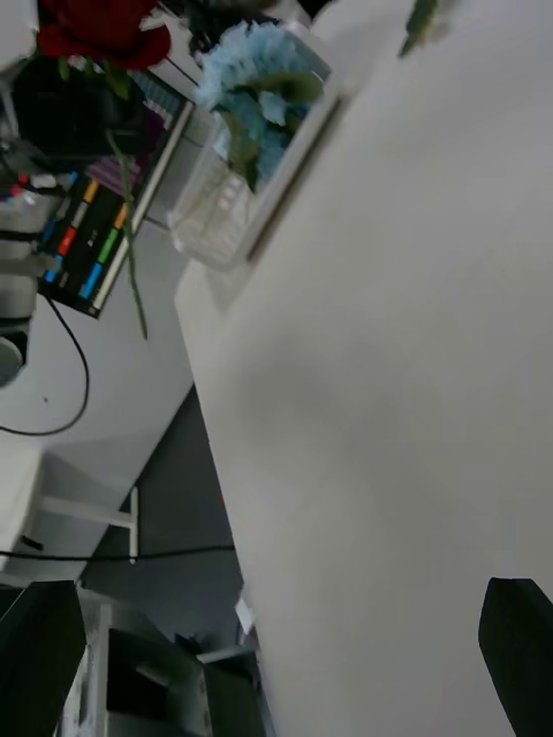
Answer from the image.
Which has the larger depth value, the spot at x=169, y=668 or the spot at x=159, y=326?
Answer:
The spot at x=159, y=326 is further.
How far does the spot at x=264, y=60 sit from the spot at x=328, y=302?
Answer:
About 0.414 metres apart.
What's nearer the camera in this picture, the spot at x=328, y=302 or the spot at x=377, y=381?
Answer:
The nearer one is the spot at x=377, y=381.
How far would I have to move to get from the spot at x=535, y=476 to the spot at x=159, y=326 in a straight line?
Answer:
approx 2.641 metres
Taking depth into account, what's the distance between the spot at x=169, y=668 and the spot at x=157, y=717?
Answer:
It comes to 0.061 metres.
